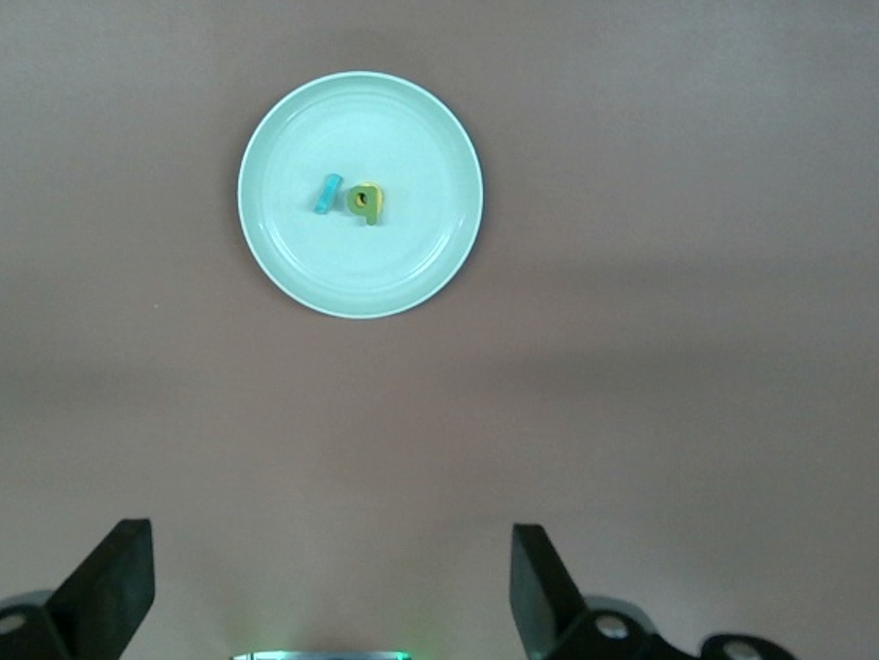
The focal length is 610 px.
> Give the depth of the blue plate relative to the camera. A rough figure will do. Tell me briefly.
About 50 cm.
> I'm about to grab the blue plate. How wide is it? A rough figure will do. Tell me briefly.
Roughly 20 cm.
